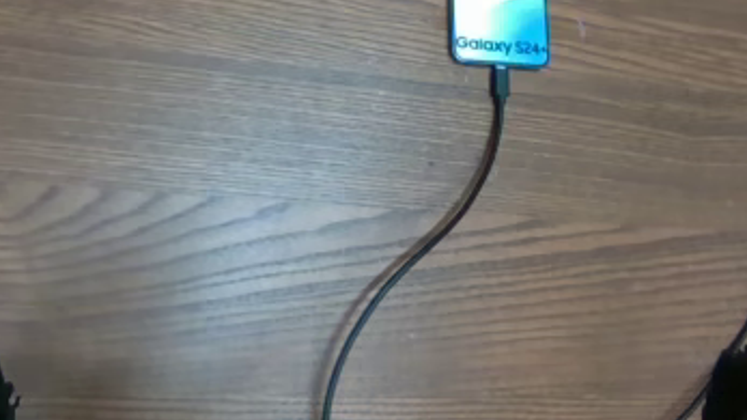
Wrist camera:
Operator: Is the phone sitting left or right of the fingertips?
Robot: right
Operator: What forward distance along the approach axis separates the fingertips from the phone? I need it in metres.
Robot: 0.423 metres
